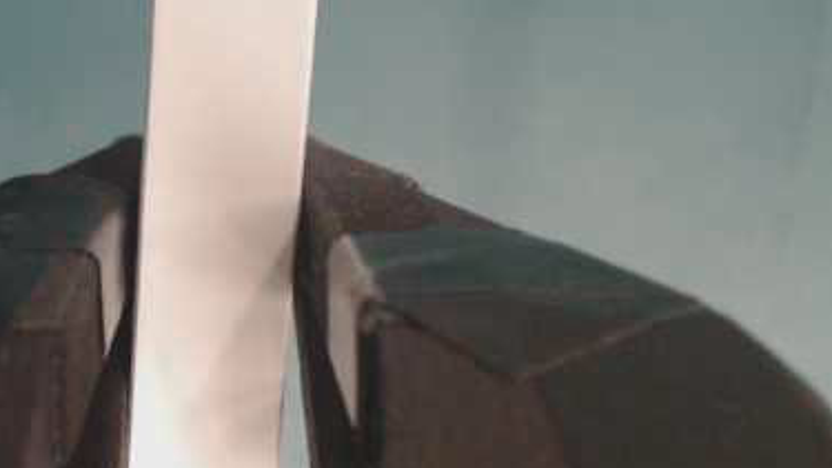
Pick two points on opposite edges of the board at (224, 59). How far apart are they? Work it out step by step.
True size ≈ 1.5 cm
Edges: (152, 55), (311, 65)
Size in the image = sqrt((311 - 152)^2 + (65 - 55)^2) = 159 px
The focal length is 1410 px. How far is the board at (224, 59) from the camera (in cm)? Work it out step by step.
Depth = focal length * true size / size in the image = 1410 * 1.5 / 159 = 13.3 cm
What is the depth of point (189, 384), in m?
0.138
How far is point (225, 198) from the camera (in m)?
0.133
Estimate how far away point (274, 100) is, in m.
0.130
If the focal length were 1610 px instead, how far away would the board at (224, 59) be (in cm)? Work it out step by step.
Depth = focal length * true size / size in the image = 1610 * 1.5 / 159 = 15.2 cm
